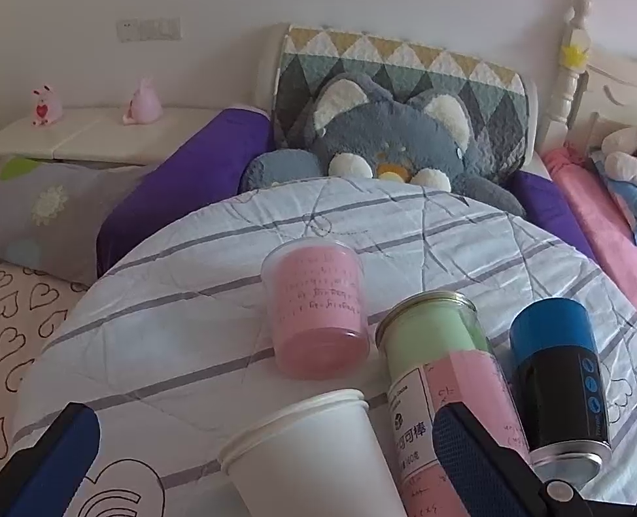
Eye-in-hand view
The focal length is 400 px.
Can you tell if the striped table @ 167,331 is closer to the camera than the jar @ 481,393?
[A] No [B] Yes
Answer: [A] No
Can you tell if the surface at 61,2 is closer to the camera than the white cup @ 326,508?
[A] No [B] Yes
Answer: [A] No
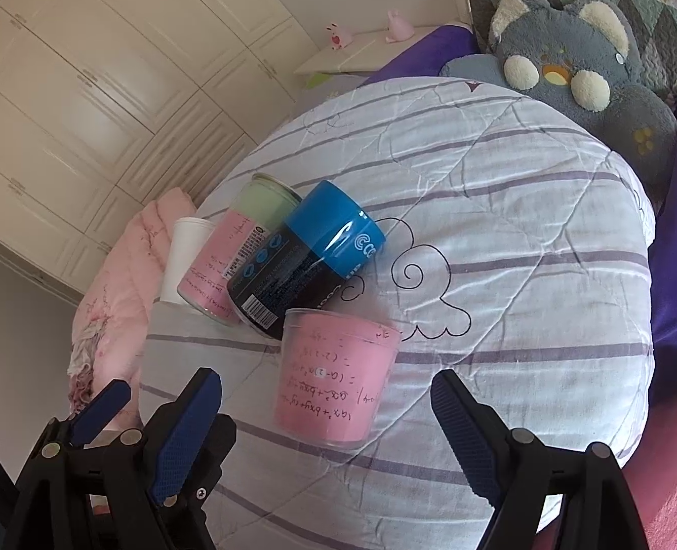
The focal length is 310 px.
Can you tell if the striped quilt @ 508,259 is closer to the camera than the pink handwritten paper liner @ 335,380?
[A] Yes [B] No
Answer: [B] No
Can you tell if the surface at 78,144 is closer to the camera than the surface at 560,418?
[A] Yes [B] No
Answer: [B] No
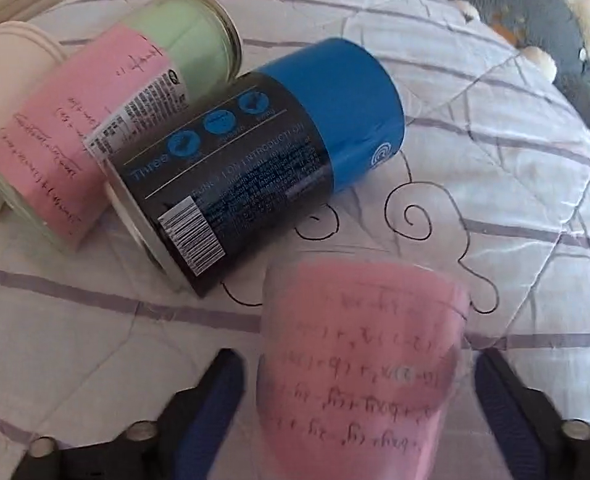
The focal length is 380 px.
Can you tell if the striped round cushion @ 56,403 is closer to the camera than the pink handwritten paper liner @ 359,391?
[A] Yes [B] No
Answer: [B] No
